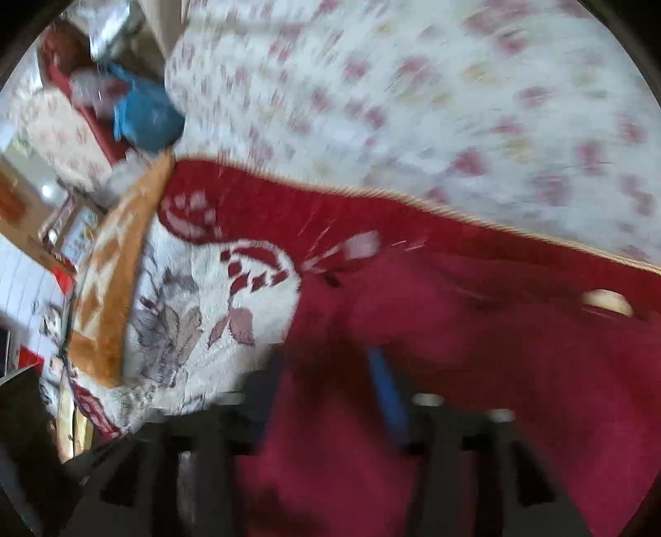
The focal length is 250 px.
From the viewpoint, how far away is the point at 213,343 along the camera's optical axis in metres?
0.249

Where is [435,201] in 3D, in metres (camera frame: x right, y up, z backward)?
(0.107, 0.081, -0.223)

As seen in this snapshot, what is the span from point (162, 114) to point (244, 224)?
0.647 metres

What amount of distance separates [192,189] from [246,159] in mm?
96

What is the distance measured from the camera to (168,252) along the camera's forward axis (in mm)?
289

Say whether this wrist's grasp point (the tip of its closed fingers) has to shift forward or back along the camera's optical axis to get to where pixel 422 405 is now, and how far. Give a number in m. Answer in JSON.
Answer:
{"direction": "back", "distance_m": 0.052}

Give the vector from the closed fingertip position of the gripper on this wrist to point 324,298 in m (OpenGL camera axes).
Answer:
(-0.003, 0.027, -0.044)

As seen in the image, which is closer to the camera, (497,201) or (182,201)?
(497,201)

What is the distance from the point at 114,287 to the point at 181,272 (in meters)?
0.115

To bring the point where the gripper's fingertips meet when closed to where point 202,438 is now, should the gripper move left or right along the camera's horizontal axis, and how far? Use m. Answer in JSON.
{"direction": "left", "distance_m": 0.037}

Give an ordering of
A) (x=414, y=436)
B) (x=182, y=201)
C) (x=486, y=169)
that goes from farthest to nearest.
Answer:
(x=182, y=201) > (x=486, y=169) > (x=414, y=436)

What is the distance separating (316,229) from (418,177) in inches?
4.78

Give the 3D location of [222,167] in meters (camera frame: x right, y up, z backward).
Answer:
(-0.153, 0.174, -0.325)

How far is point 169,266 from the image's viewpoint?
0.287 m

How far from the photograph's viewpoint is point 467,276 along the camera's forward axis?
15.2cm

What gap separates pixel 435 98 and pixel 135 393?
49.0 centimetres

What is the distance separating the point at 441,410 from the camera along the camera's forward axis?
7.1cm

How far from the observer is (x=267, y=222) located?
0.306 metres

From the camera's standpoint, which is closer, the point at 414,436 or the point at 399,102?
the point at 414,436

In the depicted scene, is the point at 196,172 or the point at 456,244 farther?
the point at 196,172

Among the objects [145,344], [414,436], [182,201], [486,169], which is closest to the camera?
[414,436]

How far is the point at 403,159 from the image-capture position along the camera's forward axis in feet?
0.697

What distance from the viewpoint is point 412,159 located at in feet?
0.677

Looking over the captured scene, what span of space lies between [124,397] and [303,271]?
0.320 m

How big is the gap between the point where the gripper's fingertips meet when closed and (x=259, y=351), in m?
0.096

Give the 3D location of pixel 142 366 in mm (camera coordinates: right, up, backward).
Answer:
(-250, -112, -267)

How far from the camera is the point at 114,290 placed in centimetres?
26.6
